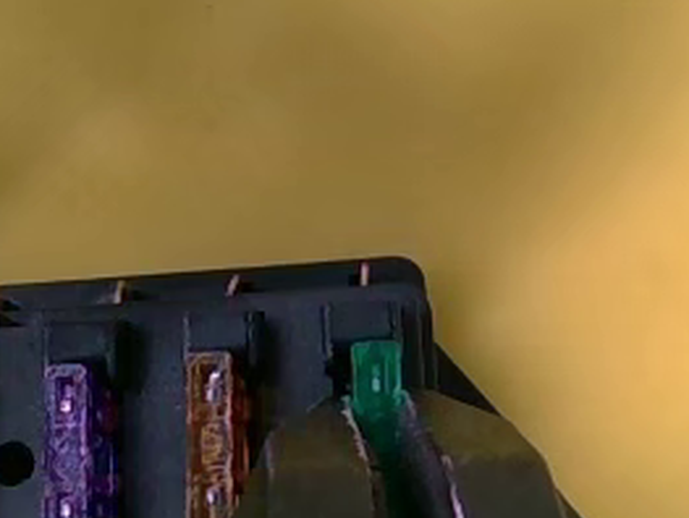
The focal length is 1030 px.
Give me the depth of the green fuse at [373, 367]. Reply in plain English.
11.0 cm or so.

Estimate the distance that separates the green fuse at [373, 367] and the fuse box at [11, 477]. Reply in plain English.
It comes to 4.5 cm.

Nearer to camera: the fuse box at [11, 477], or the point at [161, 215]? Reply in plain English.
Looks like the fuse box at [11, 477].

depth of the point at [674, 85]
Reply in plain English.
About 14.7 cm.

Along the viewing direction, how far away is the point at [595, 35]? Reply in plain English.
I'd say 15.0 cm.

